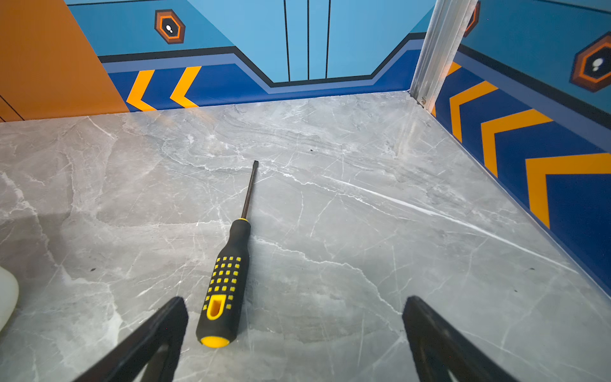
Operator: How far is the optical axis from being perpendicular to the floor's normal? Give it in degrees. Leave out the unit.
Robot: 47
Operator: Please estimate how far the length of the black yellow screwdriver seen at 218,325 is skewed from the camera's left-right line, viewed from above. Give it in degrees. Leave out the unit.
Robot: 90
